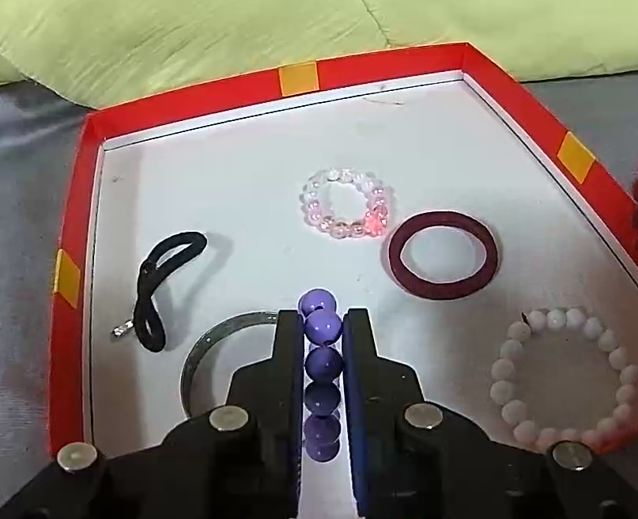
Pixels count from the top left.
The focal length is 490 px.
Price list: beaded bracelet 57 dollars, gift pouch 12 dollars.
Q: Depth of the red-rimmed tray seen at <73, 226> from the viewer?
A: 22.2 centimeters
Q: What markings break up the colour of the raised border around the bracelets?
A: Yellow patches
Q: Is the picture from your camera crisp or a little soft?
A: A little soft
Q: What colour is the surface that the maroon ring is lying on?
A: White
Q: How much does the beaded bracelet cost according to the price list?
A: The beaded bracelet costs 57 dollars.
